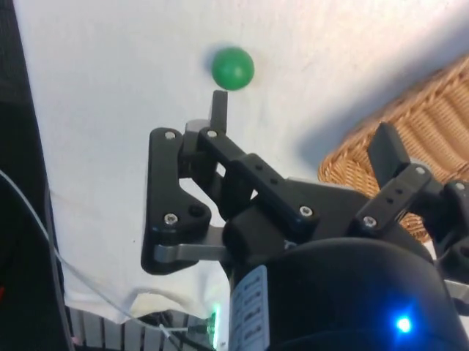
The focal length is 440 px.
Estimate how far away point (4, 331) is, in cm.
104.5
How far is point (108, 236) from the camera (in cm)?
69.8
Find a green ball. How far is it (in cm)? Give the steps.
Position in the image: (233, 67)
Opposite edges: (225, 48), (239, 89)
Span in the image = √((239 − 225)² + (89 − 48)²) = 43 px
Actual span ≈ 4.3 cm
Distance = focal length × actual span ÷ span in the image = 440 × 4.3 ÷ 43 = 44.0 cm
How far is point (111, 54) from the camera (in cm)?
48.2
